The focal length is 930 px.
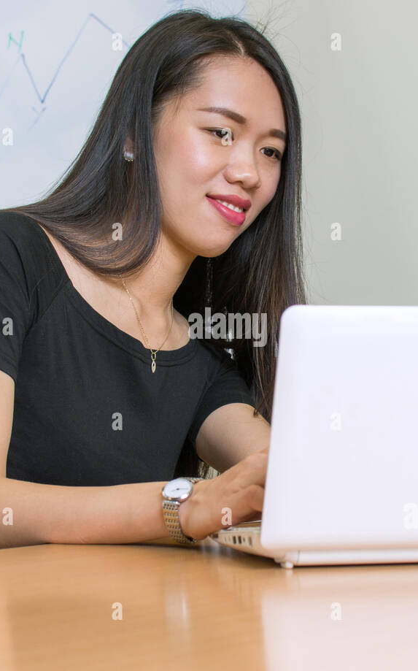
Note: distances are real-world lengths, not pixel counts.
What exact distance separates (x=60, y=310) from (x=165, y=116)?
13.8 inches

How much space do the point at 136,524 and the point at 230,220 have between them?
2.09ft

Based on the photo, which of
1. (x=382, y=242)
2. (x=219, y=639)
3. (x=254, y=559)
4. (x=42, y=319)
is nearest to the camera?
(x=219, y=639)

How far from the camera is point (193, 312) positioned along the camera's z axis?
1614 millimetres

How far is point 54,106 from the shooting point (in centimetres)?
207

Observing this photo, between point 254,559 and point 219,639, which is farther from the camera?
point 254,559

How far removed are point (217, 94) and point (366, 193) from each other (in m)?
0.78

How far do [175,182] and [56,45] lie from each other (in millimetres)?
868

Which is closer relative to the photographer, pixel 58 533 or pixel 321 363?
pixel 321 363

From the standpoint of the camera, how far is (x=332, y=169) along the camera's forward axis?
2.20 m

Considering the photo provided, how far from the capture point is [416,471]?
0.71m

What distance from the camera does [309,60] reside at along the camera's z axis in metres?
2.25

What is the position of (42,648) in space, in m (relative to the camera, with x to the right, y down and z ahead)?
(-0.09, 0.17, 0.51)

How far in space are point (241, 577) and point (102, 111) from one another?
2.99ft

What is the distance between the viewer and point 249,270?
1583mm

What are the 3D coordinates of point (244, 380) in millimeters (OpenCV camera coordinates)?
(59, 76, 1564)

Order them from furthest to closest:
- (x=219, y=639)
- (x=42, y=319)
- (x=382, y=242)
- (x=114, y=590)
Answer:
(x=382, y=242) → (x=42, y=319) → (x=114, y=590) → (x=219, y=639)

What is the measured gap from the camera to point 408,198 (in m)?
1.95

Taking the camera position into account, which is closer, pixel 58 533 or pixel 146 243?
pixel 58 533

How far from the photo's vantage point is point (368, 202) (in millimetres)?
2073

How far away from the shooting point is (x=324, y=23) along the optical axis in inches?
86.5

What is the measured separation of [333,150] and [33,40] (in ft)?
2.37

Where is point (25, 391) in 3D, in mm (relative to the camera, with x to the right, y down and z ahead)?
(-245, 75, 1243)
